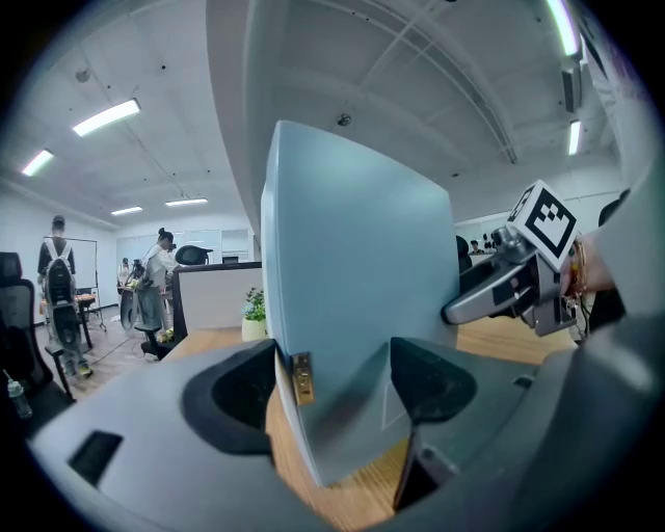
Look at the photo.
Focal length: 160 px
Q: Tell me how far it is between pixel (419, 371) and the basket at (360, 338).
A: I can't find the basket in this picture.
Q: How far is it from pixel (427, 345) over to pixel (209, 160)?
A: 441.0 centimeters
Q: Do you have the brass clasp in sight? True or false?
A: true
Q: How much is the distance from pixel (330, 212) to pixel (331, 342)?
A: 7.2 centimeters
